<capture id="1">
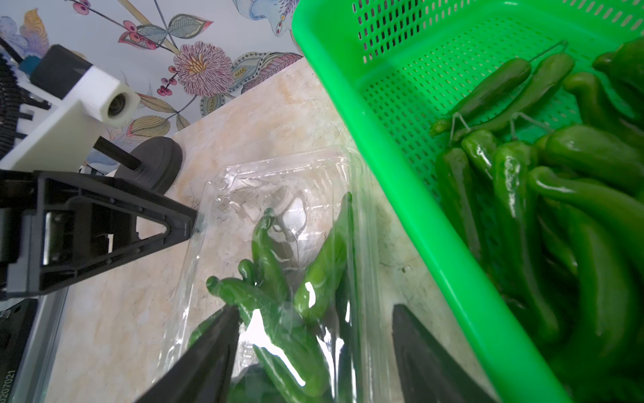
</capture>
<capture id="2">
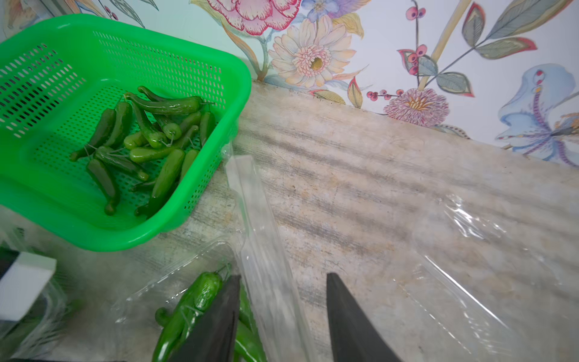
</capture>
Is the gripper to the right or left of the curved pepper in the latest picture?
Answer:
Right.
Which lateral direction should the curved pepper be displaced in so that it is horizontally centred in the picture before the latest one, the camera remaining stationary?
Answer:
Left.
